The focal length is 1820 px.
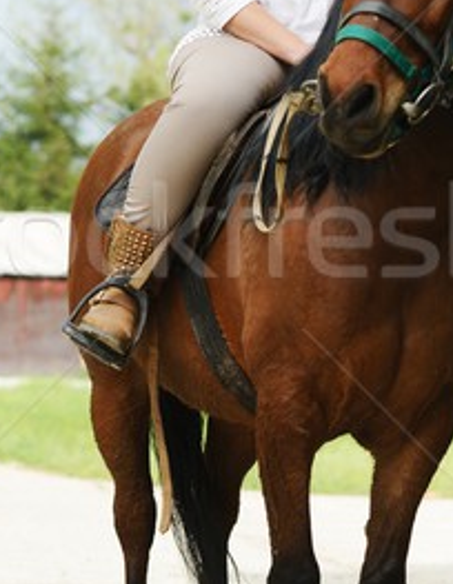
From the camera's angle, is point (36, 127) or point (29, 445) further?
point (36, 127)

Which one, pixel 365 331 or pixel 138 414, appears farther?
pixel 138 414

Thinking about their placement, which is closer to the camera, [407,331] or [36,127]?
[407,331]

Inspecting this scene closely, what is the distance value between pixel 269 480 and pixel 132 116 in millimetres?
2181

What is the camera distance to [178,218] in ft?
19.3

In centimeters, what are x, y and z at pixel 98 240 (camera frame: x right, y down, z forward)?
(-47, -19, 676)

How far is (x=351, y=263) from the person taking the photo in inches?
202

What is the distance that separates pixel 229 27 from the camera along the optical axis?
588cm

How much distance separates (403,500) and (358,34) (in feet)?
4.88

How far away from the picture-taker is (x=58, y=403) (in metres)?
27.2

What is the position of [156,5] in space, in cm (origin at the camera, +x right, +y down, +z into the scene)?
(-184, -755, 4773)

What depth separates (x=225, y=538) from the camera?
22.4 ft

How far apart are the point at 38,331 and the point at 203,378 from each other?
40848mm

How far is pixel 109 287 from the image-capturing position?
603 centimetres

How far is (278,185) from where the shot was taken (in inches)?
210

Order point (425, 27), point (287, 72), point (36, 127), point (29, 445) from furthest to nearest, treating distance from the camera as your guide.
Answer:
1. point (36, 127)
2. point (29, 445)
3. point (287, 72)
4. point (425, 27)

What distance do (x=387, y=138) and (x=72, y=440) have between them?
52.3ft

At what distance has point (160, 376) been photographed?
20.7ft

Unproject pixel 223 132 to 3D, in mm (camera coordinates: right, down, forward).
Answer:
(-11, -511, 5799)

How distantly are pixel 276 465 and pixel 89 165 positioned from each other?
2.10 metres

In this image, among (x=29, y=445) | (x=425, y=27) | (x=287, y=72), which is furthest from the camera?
(x=29, y=445)

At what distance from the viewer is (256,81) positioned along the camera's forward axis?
583 centimetres

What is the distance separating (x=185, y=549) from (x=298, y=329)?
1.87 m
